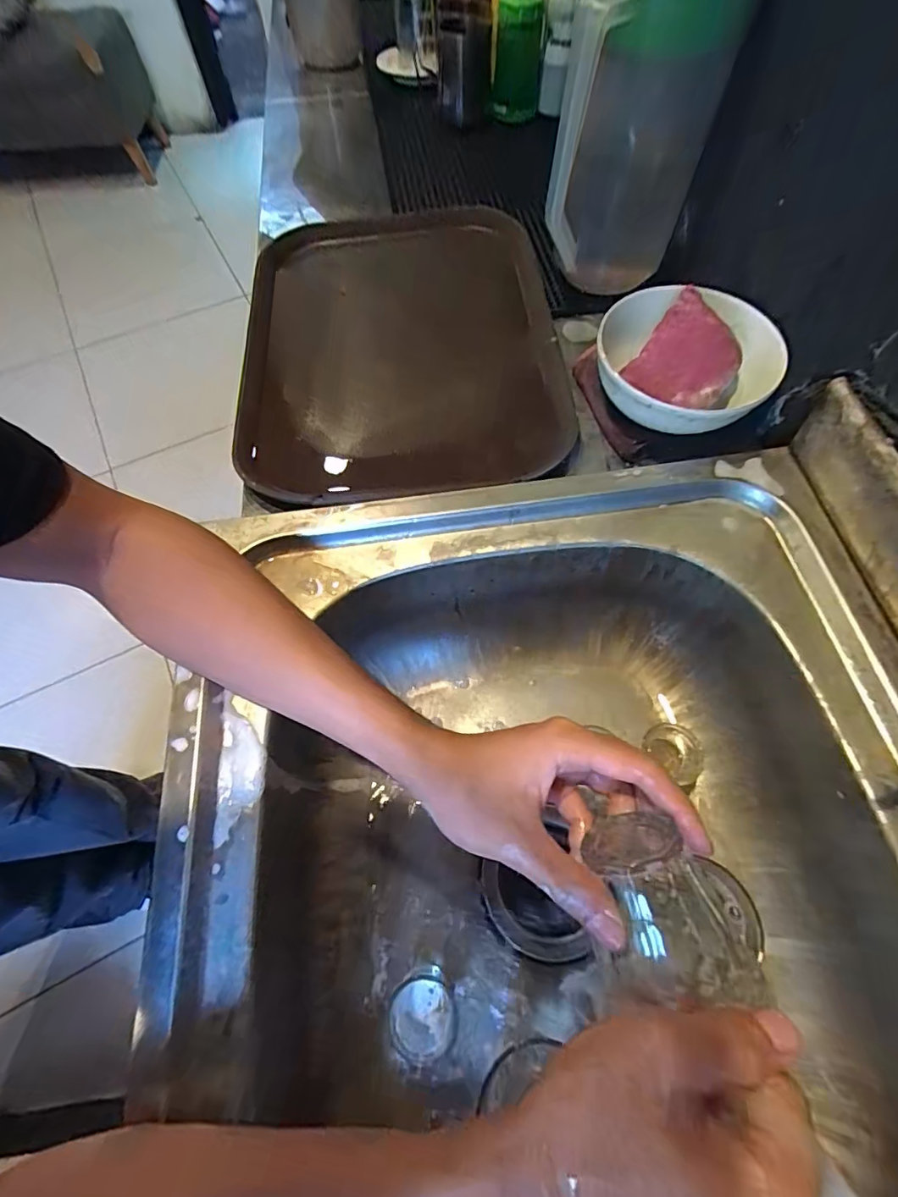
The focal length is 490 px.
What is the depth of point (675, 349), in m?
0.37
